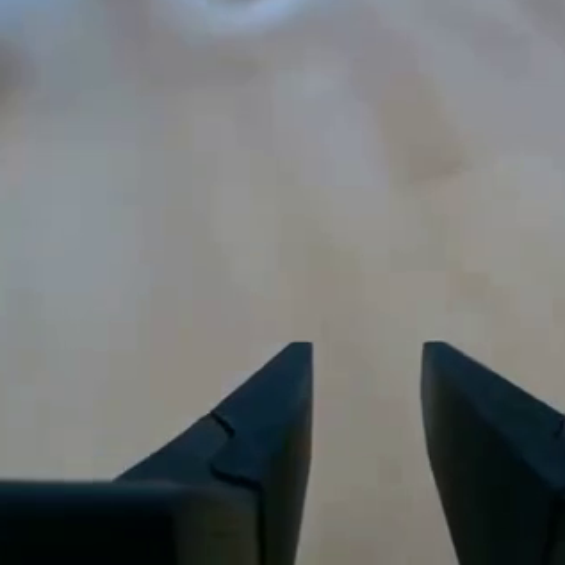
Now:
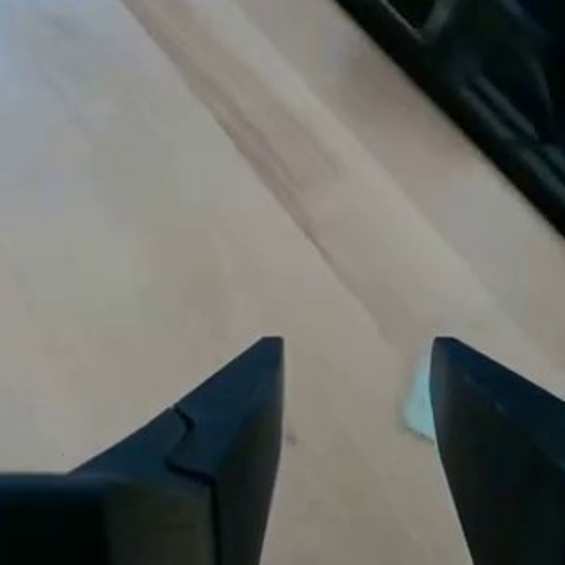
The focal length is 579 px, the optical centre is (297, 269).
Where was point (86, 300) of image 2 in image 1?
[533, 209]
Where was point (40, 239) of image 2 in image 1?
[501, 166]
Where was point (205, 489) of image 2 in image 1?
on the gripper
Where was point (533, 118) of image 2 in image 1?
out of view
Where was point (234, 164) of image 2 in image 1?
out of view
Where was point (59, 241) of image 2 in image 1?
[514, 170]
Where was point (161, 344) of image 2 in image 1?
out of view
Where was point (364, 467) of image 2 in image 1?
out of view
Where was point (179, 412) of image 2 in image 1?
on the gripper
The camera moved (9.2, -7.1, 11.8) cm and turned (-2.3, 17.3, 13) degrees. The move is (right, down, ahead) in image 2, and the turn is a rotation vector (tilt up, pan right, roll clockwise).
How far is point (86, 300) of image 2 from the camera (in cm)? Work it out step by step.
Match in image 1: (533, 209)
Lens distortion: small
With the camera's turn undone = (533, 209) rotated by (2.3, -17.3, -13) degrees = (328, 161)
Shift in x = 328 − 86 = 242 px
Pixels from centre = 328 − 297 = 31 px
Depth = (focal length × move right − pixels from centre × move ahead) / shift = (579 × 9.2 − 31 × 11.8) / 242 = (5326.8 − 365.8) / 242 = 4961 / 242 = 20.5 cm
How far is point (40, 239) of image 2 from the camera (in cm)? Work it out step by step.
Match in image 1: (501, 166)
Lens distortion: small
With the camera's turn undone = (501, 166) rotated by (2.3, -17.3, -13) degrees = (291, 125)
Shift in x = 291 − 40 = 251 px
Pixels from centre = 291 − 297 = -6 px
Depth = (focal length × move right − pixels from centre × move ahead) / shift = (579 × 9.2 − (-6) × 11.8) / 251 = (5326.8 − (-70.8)) / 251 = 5397.6 / 251 = 21.5 cm
